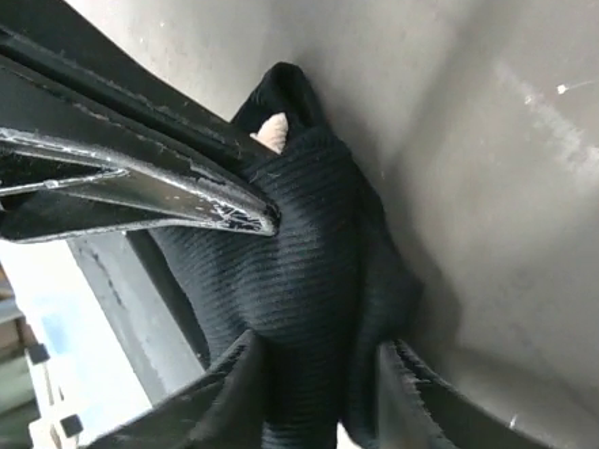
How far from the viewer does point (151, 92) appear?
11.7 centimetres

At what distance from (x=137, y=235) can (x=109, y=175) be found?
0.202 metres

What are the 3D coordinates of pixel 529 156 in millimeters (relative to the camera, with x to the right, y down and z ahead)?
(44, -13, 100)

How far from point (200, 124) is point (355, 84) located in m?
0.040

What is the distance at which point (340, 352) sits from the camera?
0.425 ft

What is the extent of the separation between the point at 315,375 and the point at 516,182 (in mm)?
65

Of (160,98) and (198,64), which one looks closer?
(160,98)

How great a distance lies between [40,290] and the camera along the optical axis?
660 millimetres

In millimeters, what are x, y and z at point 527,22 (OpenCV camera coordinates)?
(40, -36, 94)

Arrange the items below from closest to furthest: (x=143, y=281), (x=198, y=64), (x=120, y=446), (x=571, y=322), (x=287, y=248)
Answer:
(x=120, y=446) → (x=571, y=322) → (x=287, y=248) → (x=198, y=64) → (x=143, y=281)

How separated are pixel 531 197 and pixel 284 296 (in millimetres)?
59

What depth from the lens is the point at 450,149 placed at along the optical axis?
0.377 feet

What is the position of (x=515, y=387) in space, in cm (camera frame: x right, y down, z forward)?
(5.0, 3.7, 11.7)

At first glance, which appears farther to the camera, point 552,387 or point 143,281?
point 143,281

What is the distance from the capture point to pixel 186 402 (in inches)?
3.62

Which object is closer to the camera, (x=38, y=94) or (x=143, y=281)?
(x=38, y=94)

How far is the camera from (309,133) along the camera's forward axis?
131 mm

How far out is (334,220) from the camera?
123 millimetres

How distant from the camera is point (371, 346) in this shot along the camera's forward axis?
130 millimetres

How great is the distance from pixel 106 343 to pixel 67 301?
0.116m

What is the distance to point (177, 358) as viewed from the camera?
0.307 meters

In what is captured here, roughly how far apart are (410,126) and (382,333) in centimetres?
5.0

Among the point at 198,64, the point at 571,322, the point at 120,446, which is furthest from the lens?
the point at 198,64
